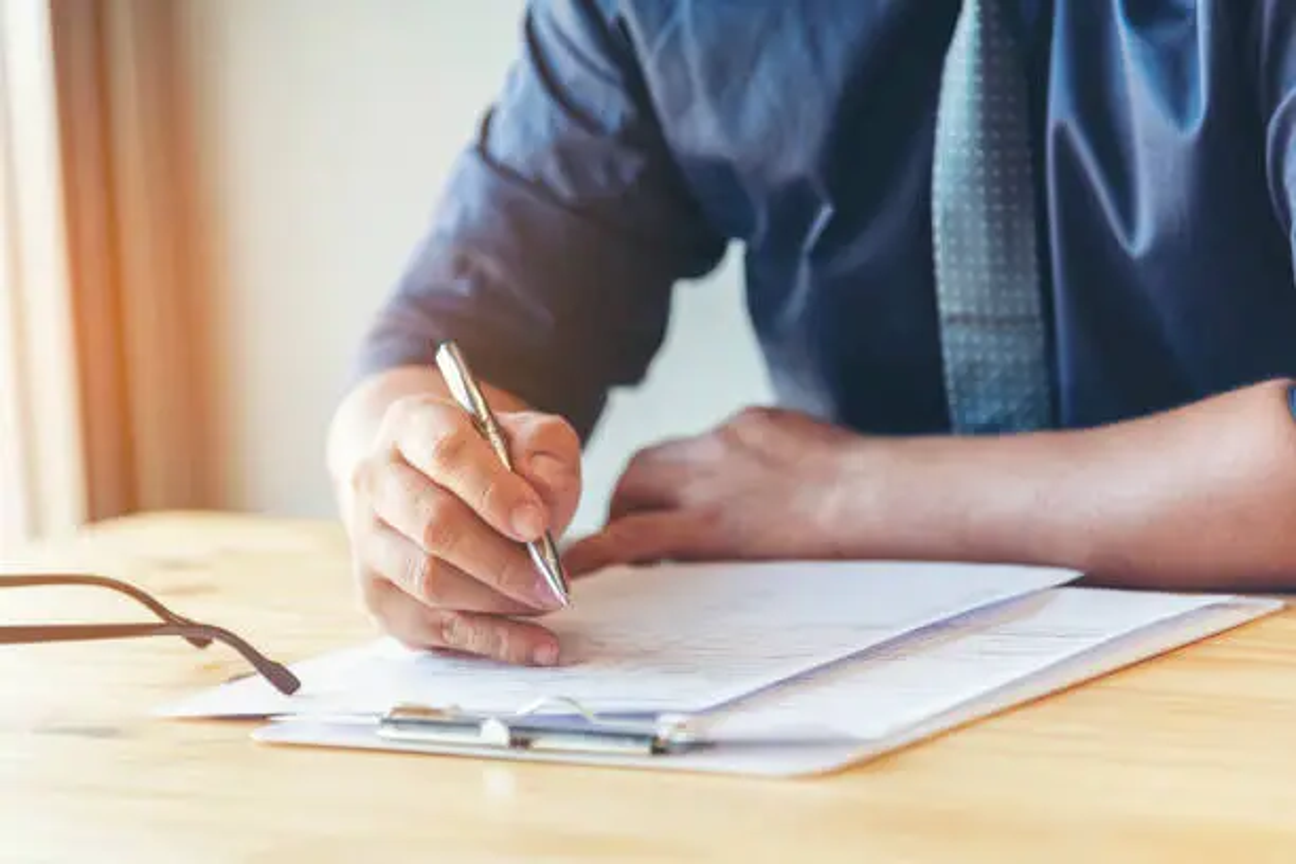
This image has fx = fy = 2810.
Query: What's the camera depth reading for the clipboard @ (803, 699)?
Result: 1.04 m
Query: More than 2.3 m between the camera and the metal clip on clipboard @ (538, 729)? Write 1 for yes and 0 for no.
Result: 0
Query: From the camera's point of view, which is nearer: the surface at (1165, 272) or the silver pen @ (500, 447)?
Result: the silver pen @ (500, 447)
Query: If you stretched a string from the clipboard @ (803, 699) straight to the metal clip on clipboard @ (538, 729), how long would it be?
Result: 0.10 m
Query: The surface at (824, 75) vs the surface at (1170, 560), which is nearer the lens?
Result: the surface at (1170, 560)
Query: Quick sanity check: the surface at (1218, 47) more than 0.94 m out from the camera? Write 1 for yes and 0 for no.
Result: 1
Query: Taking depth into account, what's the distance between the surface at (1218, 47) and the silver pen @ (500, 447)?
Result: 0.43 m
